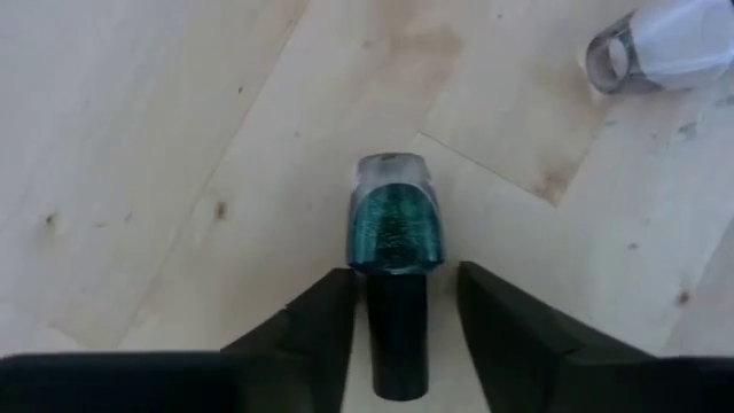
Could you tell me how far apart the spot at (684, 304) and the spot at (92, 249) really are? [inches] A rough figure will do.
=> 6
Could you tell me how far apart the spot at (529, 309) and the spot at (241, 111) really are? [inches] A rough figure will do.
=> 3
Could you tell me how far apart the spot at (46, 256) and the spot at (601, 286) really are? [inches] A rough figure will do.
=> 6
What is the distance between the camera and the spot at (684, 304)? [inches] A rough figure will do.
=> 4
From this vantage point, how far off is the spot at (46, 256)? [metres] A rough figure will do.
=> 0.09
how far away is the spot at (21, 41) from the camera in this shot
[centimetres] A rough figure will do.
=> 9
